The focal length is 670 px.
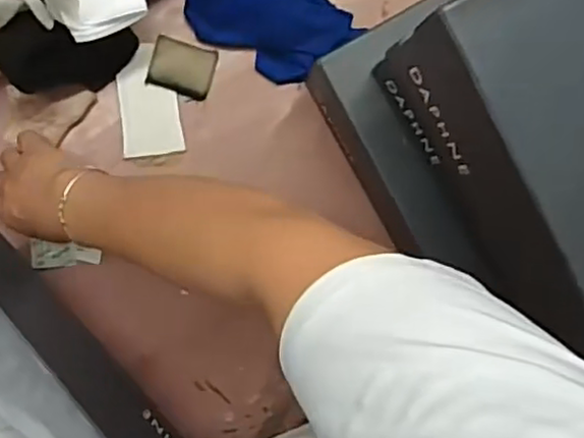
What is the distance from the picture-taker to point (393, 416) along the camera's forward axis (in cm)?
25.7

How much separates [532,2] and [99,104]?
1.263 feet

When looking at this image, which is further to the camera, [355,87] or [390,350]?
[355,87]

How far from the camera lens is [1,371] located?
49.0cm

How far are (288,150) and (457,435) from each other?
0.435 metres

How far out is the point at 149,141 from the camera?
0.611 metres

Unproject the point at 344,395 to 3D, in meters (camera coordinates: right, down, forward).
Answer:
(0.019, 0.071, 0.281)

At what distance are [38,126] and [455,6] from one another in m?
0.381

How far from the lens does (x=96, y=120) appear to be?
616 millimetres

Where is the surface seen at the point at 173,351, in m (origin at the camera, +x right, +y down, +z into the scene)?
(-0.115, 0.127, 0.636)

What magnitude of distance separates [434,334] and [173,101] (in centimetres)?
41.5

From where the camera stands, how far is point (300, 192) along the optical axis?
25.59 inches

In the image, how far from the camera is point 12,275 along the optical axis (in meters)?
0.516

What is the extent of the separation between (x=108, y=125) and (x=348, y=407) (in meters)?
0.424

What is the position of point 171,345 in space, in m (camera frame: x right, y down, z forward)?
(-0.117, 0.121, 0.636)

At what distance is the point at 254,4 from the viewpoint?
61.5 cm

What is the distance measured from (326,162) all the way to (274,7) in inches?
5.82

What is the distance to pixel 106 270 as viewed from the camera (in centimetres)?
61.6

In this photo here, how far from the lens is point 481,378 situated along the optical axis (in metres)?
0.247
